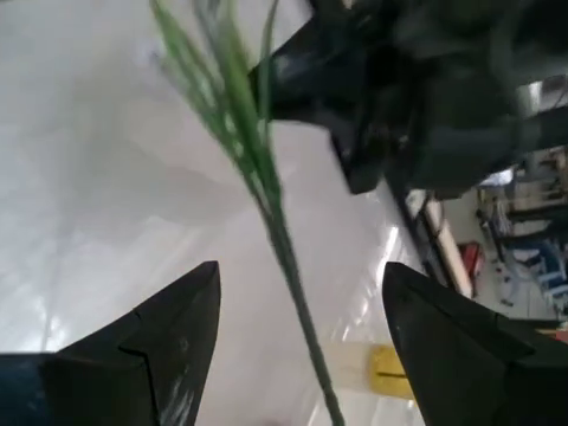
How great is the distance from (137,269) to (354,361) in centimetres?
31.0

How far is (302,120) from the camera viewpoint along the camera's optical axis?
222 millimetres

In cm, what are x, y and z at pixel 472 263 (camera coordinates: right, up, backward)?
(134.4, -36.0, -276.6)

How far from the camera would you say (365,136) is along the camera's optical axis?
224mm

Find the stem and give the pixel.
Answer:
[281, 256]

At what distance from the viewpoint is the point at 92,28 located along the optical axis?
0.839 feet

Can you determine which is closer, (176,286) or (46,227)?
(176,286)

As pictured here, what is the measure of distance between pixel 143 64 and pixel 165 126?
0.159ft

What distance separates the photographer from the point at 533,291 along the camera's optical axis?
159.06 inches

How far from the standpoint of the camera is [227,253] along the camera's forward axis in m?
0.326

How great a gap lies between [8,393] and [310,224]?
15.74 inches

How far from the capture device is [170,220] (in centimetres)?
28.5

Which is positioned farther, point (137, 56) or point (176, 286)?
point (137, 56)

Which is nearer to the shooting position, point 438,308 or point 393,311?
point 438,308

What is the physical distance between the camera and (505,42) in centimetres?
17.5

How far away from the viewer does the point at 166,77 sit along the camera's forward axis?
0.301m

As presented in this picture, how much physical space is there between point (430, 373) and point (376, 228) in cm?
48.1

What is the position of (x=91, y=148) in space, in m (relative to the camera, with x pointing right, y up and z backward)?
(-0.126, 0.042, -0.244)
